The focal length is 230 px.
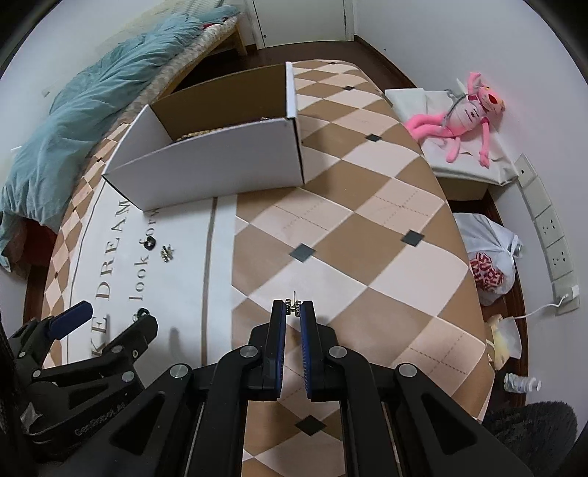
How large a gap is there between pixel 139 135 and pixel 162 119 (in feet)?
0.155

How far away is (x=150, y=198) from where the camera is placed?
0.185 meters

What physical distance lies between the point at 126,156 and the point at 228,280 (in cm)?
16.9

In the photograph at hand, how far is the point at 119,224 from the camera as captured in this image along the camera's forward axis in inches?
8.17

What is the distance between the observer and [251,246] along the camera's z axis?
0.558ft

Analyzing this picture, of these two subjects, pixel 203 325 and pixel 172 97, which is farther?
pixel 172 97

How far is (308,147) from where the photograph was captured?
20.5 centimetres

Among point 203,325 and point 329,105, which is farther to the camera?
point 329,105

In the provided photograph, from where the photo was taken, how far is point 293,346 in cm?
13.7

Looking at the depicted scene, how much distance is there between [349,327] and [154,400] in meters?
0.117

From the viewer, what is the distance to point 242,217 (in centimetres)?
18.2

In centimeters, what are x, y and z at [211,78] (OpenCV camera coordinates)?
(-62.4, -132.8, 130.0)

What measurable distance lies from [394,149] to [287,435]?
253mm

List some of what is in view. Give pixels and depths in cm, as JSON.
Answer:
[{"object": "checked cloth", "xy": [368, 239], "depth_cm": 15.8}, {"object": "box", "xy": [206, 165], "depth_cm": 15.6}, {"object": "small silver earring", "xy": [293, 307], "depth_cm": 13.8}]

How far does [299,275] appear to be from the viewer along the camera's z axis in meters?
0.156

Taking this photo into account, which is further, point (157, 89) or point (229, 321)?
point (157, 89)

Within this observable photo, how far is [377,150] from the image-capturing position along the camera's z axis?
0.628 feet

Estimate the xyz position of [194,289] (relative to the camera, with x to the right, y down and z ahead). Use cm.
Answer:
(-7.6, 3.1, 16.3)
